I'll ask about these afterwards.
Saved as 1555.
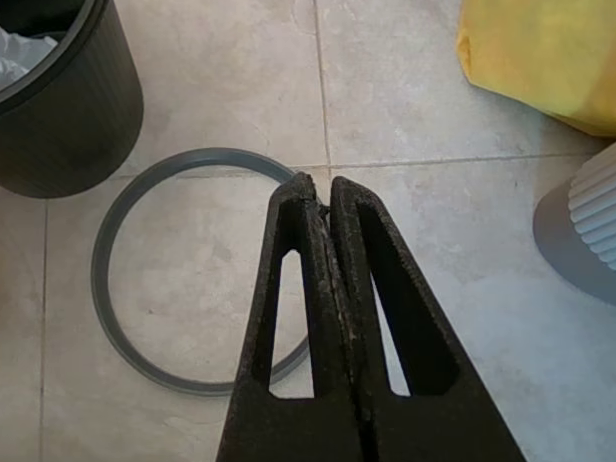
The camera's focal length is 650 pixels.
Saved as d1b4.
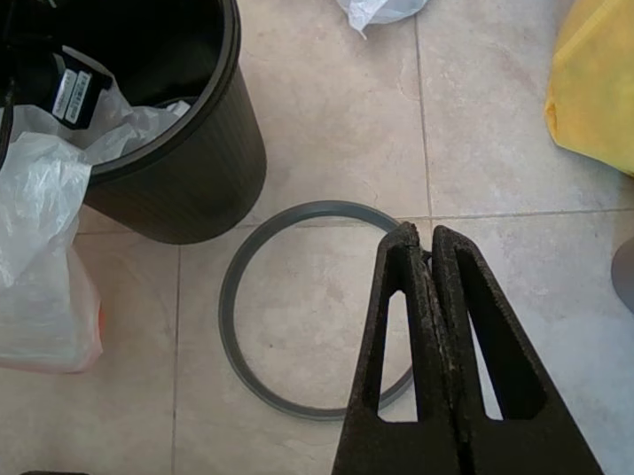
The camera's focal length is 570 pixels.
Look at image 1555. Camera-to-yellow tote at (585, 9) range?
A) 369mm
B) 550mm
B) 550mm
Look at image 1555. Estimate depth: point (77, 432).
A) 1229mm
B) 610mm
B) 610mm
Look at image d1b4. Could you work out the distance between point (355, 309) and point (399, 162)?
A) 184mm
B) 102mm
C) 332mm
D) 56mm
A) 184mm
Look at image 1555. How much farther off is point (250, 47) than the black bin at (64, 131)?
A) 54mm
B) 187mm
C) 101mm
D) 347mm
B) 187mm
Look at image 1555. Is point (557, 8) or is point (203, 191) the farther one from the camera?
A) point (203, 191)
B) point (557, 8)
A) point (203, 191)
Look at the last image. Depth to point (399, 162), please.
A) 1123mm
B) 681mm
B) 681mm
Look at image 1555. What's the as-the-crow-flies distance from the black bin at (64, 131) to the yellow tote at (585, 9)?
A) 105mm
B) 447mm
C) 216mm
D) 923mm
B) 447mm
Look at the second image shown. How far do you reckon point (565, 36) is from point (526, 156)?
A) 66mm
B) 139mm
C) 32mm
B) 139mm
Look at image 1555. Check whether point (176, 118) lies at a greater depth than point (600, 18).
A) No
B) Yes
B) Yes
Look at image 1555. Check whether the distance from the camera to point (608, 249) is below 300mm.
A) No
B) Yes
A) No
